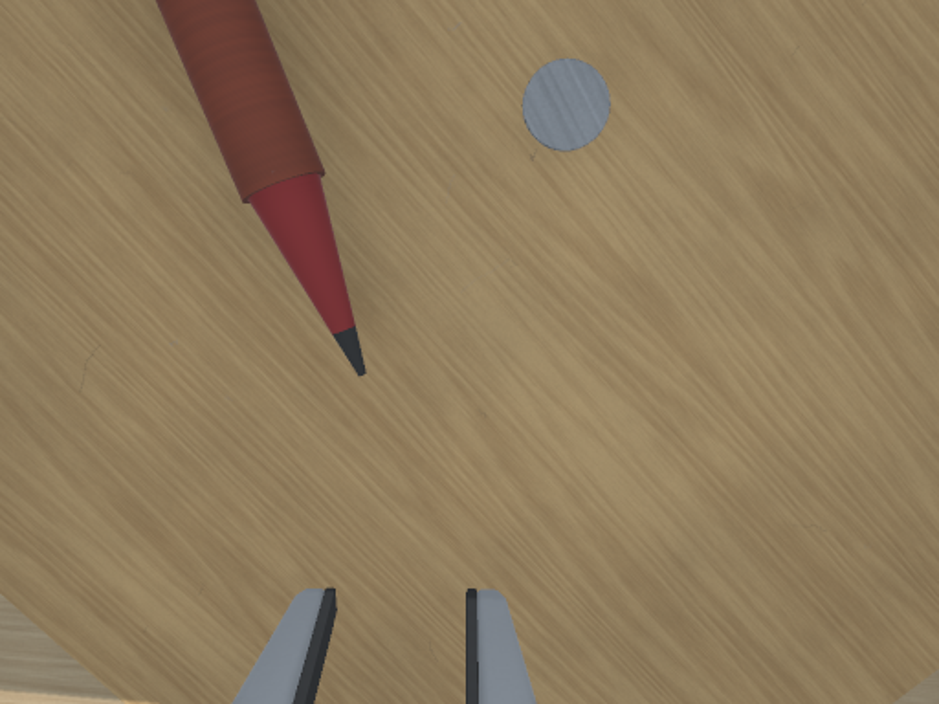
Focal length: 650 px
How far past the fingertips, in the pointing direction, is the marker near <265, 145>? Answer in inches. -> 1.9 inches along the approach axis.
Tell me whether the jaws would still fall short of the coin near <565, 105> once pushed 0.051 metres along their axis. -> Yes.
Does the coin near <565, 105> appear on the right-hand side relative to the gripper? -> Yes.
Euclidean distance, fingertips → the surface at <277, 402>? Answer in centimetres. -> My estimate: 6.6 centimetres.
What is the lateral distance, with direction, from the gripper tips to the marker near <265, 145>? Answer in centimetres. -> I'd say 2.9 centimetres to the left.
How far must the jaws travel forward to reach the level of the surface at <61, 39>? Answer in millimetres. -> The surface at <61, 39> is 72 millimetres ahead.
